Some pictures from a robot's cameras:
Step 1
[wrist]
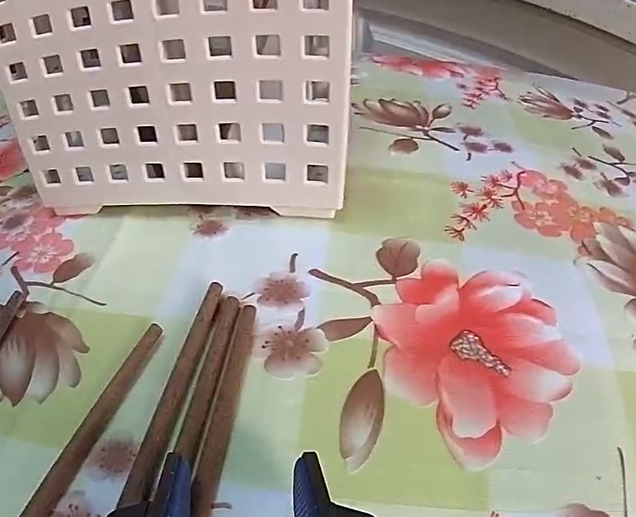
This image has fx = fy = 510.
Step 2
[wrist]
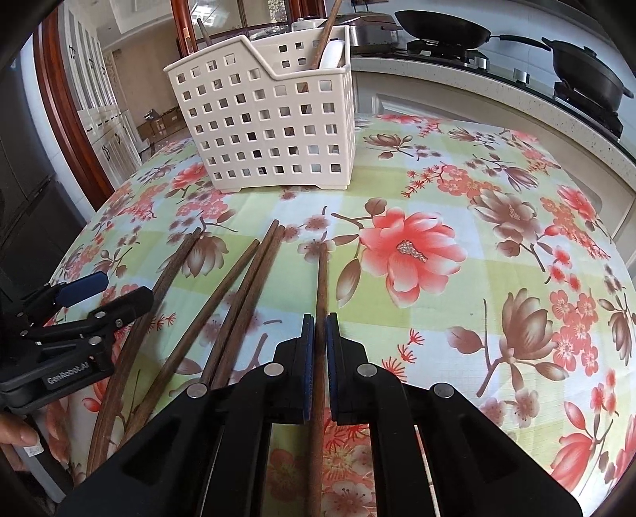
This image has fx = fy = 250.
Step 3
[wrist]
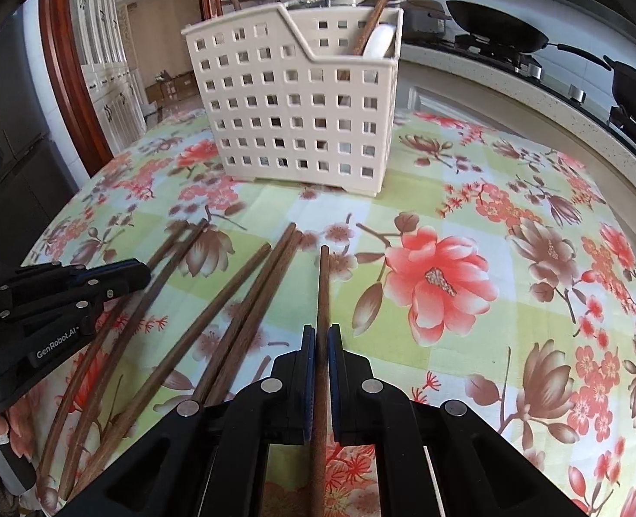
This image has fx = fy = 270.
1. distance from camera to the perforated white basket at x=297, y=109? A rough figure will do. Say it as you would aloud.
One hundred sixty-two millimetres.
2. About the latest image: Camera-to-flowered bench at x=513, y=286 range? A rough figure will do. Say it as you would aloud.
One hundred forty-three millimetres.
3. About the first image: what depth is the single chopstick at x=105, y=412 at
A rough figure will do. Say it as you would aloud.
One hundred forty-three millimetres.
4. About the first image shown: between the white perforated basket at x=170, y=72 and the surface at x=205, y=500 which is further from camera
The white perforated basket at x=170, y=72.
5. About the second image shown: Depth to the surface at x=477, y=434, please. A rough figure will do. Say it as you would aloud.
Forty-three millimetres.
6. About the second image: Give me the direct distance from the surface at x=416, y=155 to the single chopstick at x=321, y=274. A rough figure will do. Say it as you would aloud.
One hundred ninety-two millimetres.
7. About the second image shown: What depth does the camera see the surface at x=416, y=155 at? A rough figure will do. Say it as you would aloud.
Two hundred forty-six millimetres.
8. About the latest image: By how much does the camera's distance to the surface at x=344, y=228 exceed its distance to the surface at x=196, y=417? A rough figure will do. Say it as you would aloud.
One hundred twenty-seven millimetres.
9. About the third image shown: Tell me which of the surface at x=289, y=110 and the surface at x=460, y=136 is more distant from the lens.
The surface at x=460, y=136.
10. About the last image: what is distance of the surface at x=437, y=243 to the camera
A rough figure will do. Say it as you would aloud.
One hundred seventy-one millimetres.
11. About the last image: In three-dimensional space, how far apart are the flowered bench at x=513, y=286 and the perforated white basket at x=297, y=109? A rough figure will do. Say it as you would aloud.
One hundred eighty-eight millimetres.
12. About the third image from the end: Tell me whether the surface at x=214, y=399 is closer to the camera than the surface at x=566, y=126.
Yes.
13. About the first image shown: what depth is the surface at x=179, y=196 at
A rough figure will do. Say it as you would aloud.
Two hundred sixteen millimetres.
